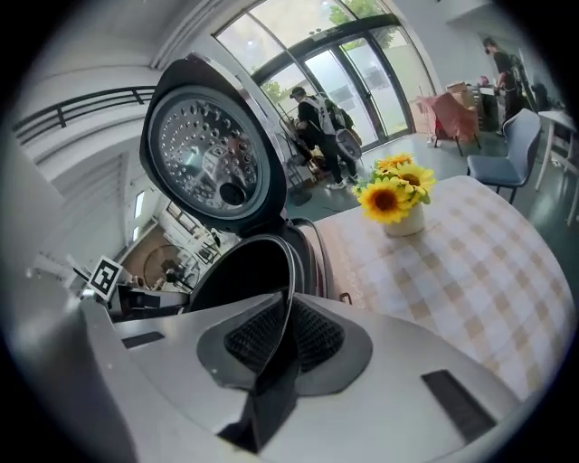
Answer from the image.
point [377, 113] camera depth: 6.6 feet
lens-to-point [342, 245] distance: 1.2 feet
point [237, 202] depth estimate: 0.8 feet
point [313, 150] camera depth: 7.8 feet
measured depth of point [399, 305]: 0.6 feet
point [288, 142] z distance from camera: 8.0 feet
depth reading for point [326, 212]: 6.2 feet
